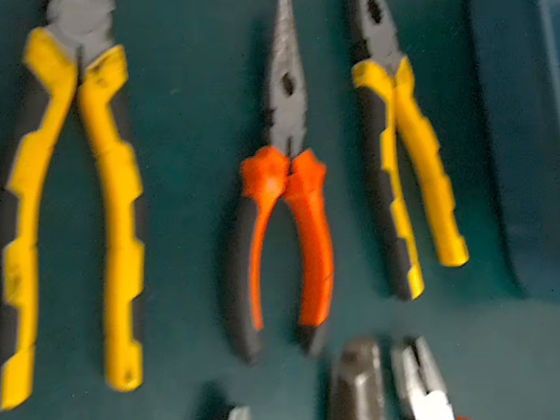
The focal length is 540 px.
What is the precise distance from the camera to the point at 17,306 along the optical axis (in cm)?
20.0

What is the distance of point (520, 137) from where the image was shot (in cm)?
31.9

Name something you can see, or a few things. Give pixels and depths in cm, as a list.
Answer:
- storage box (506, 109): 32.6 cm

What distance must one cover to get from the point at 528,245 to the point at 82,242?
9.87 inches

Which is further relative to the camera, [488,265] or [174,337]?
[488,265]

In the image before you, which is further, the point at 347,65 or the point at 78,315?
the point at 347,65

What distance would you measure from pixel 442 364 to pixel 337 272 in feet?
0.303

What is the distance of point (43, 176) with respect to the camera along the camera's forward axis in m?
0.221

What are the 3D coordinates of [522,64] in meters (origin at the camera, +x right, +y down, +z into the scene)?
(0.146, -0.082, 0.308)

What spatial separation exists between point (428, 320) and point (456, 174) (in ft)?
0.293

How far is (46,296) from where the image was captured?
0.719 ft

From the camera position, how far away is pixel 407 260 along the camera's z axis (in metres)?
0.289

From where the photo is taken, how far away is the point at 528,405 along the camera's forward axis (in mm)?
350

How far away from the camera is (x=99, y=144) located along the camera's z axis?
0.220 m

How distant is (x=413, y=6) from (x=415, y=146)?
0.288ft

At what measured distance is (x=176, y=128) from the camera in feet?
0.817

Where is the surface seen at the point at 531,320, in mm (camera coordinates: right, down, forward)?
(177, 72, 361)

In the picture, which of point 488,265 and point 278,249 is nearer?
point 278,249
